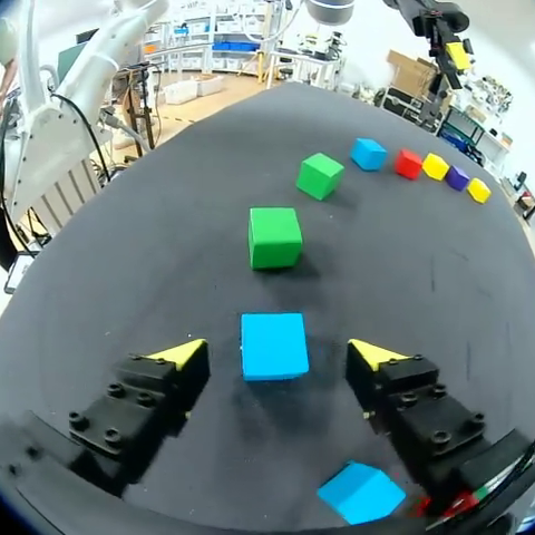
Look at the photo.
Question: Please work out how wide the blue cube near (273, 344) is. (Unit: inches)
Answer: 1.2

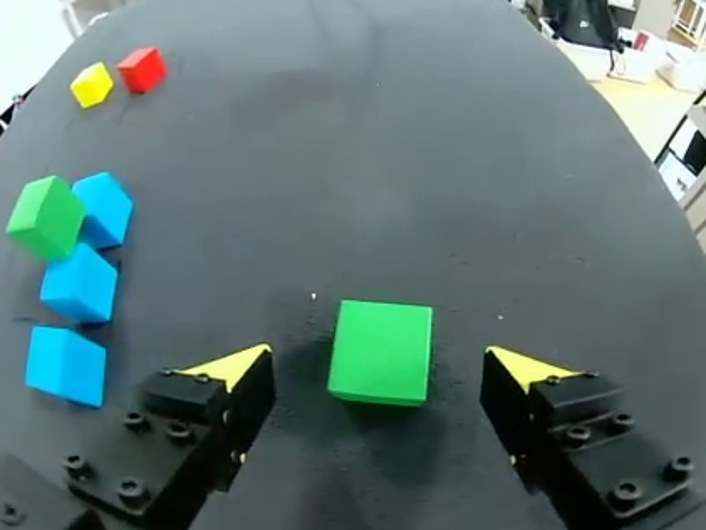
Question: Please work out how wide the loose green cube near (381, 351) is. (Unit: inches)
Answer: 1.2

